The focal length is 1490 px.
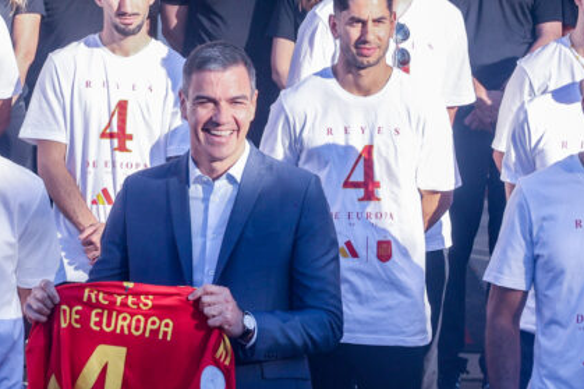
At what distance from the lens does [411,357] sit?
5.00m

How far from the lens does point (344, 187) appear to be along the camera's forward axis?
194 inches

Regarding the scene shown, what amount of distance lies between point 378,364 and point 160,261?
1.17 metres

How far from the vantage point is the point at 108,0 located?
528 centimetres

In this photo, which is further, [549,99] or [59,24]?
[59,24]

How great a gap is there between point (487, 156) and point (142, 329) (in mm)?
2724

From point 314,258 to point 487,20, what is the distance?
255 centimetres

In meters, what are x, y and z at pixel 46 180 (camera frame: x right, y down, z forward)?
(-0.87, -0.05, 5.28)

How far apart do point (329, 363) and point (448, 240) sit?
2.58 feet

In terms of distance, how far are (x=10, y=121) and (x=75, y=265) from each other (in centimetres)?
106

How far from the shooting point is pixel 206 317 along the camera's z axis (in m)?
3.80

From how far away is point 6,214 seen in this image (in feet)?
14.0

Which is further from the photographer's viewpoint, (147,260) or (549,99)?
(549,99)

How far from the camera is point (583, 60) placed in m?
5.43

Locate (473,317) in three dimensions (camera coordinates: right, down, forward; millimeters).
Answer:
(852, 578, 7139)

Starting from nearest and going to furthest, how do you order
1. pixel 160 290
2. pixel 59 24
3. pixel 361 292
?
pixel 160 290
pixel 361 292
pixel 59 24

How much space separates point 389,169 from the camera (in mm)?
4939

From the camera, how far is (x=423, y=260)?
4994 millimetres

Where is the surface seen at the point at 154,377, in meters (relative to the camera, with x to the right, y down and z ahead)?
(-0.36, 0.48, 3.90)

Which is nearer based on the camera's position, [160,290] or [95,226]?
[160,290]

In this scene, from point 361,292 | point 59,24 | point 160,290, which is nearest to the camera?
point 160,290

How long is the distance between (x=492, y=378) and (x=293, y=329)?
663 millimetres

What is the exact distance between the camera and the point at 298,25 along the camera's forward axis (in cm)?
599
